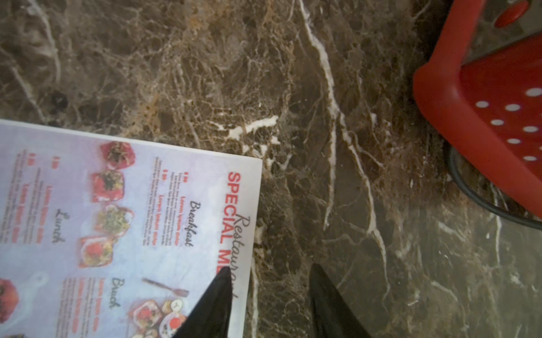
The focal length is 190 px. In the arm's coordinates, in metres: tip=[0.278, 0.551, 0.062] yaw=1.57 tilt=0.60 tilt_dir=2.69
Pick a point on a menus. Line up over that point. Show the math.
Menus: pixel (127, 218)
Going straight down, the gripper lands at: (254, 247)
Offset right in the image ≈ -0.079 m
Offset up in the image ≈ 0.023 m
Image right, in the arm's axes = (cos(yaw), sin(yaw)) = (cos(1.57), sin(1.57)) = (0.001, 1.000)
Image up, in the arm's axes = (-sin(yaw), cos(yaw)) = (-1.000, 0.001)
Move = offset right * image right + offset up * image up = -0.079 * (0.001, 1.000) + 0.023 * (-1.000, 0.001) = (-0.023, -0.079) m
Goal = tip + move = (0.278, 0.551) + (-0.023, -0.079) = (0.255, 0.472) m
Length of the move = sqrt((-0.023)^2 + (-0.079)^2) = 0.082 m
Lined up before the move (within 0.02 m)? 0.082 >= 0.02, so no
